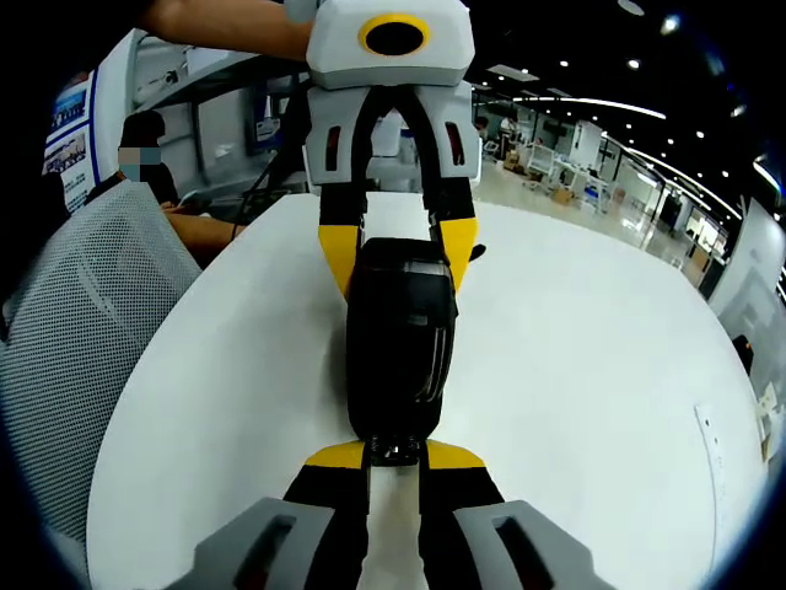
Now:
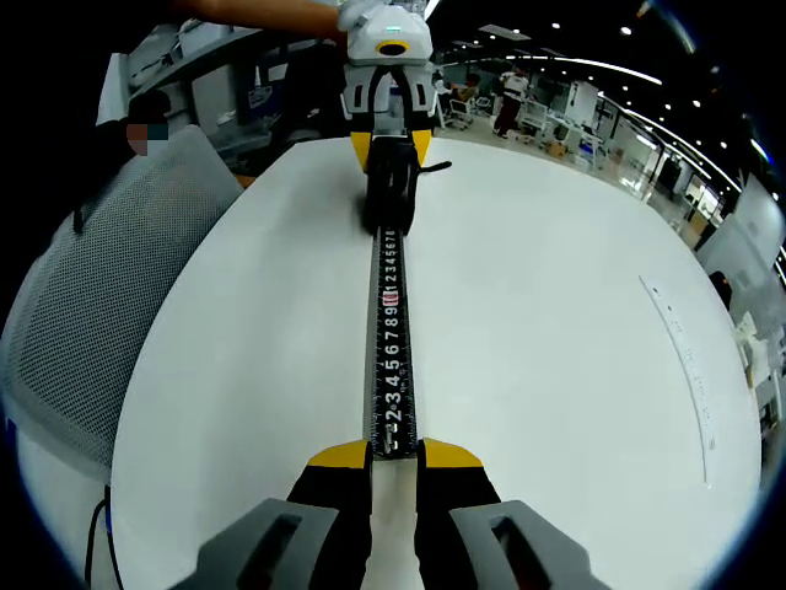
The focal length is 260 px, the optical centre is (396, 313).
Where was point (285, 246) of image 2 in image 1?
[225, 436]
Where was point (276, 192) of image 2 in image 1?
[231, 294]
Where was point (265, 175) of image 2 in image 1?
[229, 251]
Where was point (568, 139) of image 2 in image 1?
[574, 184]
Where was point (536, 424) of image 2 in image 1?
out of view
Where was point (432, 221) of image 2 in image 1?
[466, 398]
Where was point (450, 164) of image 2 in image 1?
[481, 251]
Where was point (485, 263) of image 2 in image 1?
[542, 484]
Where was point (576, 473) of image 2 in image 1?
out of view
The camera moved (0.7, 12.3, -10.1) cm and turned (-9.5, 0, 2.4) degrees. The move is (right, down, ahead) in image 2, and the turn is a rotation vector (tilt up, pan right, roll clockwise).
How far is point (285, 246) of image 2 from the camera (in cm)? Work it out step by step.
Match in image 1: (225, 436)
Lens distortion: too large to triangulate
Depth by eye ≈ 23.2 cm
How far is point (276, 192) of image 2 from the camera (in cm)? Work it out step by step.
Match in image 1: (231, 294)
Lens distortion: too large to triangulate
Depth by eye ≈ 31.0 cm
